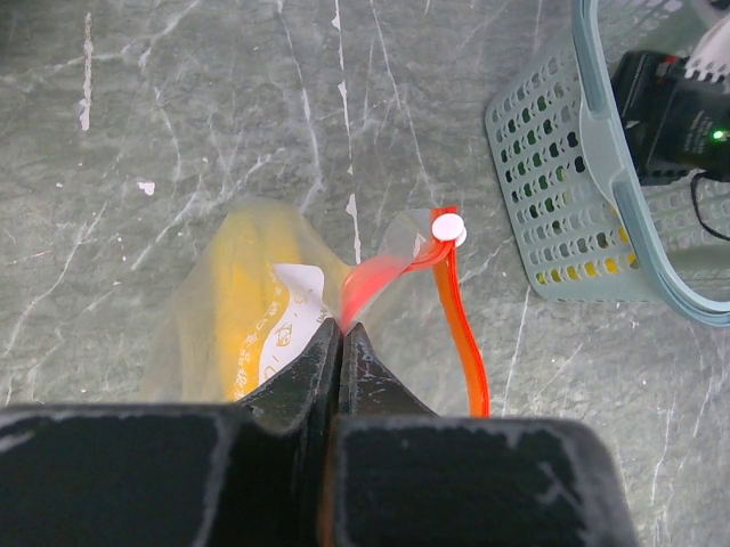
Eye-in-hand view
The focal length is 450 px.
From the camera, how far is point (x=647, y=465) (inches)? about 19.8 inches
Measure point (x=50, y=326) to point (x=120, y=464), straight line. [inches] about 14.6 inches
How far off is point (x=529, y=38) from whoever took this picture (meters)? about 0.536 meters
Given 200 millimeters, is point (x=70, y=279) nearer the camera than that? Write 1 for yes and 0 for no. 0
